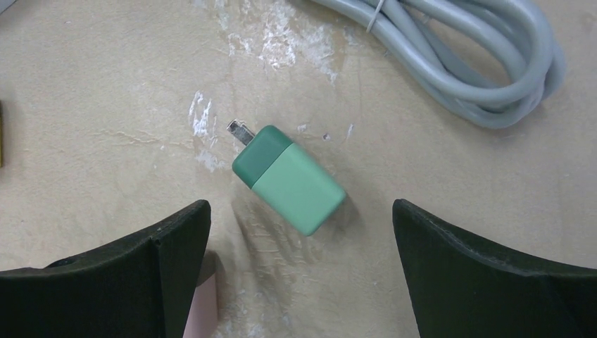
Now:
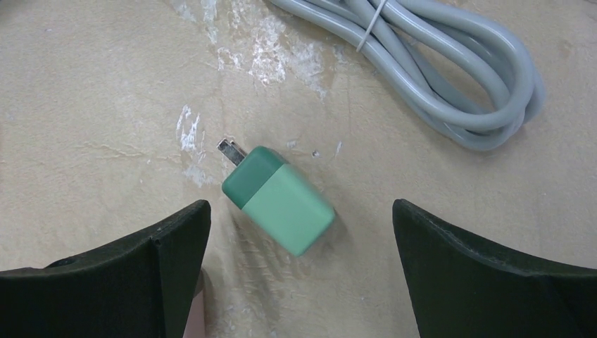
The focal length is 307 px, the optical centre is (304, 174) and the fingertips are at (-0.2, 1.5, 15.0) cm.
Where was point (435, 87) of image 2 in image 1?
[447, 65]
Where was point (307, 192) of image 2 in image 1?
[317, 171]
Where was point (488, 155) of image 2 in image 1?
[505, 135]
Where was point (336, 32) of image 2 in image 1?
[346, 13]
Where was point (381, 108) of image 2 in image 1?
[392, 90]
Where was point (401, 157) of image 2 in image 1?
[414, 139]
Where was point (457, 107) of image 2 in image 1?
[469, 82]
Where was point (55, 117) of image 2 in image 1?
[74, 106]
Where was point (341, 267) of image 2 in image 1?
[353, 252]
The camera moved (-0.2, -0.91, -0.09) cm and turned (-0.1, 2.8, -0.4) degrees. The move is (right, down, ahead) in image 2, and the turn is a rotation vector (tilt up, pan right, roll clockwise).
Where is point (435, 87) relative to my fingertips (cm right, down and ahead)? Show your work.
Match in image 1: (447, 65)
Lens distortion: small
With the camera's turn undone = (447, 65) rotated by (0.1, -2.8, 0.4) degrees = (430, 68)
Parallax in y = 68 - 87 = -19 px
Pixels from centre = 68 - 174 = -106 px
Depth = (focal length · move down - pixels from centre · move ahead) / parallax = (307 · (-0.91) - (-106) · (-0.09)) / (-19) = (-279.37 - 9.54) / (-19) = -288.91 / (-19) = 15.2 cm
Right of the camera = (x - centre x) · depth / focal length = (435 - 304) · 15.2 / 307 = 6.5 cm
Down from the camera = (y - centre y) · depth / focal length = (87 - 174) · 15.2 / 307 = -4.3 cm
From the fingertips = (right, down, depth) - fingertips = (6.5, -4.3, 15.2) - (-0.2, 1.5, 15.0) = (6.7, -5.8, 0.2) cm
Would the fingertips close on that exact spot? no
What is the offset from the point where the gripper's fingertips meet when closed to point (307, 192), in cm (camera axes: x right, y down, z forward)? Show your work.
Match in image 1: (317, 171)
Lens distortion: small
With the camera's turn undone = (317, 171) rotated by (0.1, -2.8, 0.4) degrees = (302, 171)
Parallax in y = 171 - 192 = -21 px
Pixels from centre = 171 - 174 = -3 px
Depth = (focal length · move down - pixels from centre · move ahead) / parallax = (307 · (-0.91) - (-3) · (-0.09)) / (-21) = (-279.37 - 0.27) / (-21) = -279.64 / (-21) = 13.3 cm
Right of the camera = (x - centre x) · depth / focal length = (307 - 304) · 13.3 / 307 = 0.1 cm
Down from the camera = (y - centre y) · depth / focal length = (192 - 174) · 13.3 / 307 = 0.8 cm
From the fingertips = (right, down, depth) - fingertips = (0.1, 0.8, 13.3) - (-0.2, 1.5, 15.0) = (0.3, -0.7, -1.7) cm
Would the fingertips close on that exact spot? maybe
